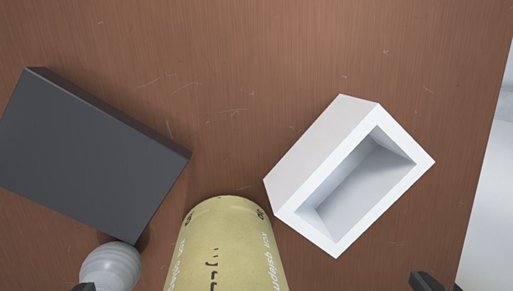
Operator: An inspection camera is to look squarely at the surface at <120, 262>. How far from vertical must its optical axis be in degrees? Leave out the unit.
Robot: 63
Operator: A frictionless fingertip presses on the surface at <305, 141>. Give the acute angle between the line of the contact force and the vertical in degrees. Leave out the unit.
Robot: 90
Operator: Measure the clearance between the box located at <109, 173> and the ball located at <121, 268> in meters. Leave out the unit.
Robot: 0.005
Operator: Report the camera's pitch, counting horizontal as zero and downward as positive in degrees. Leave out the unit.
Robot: 71
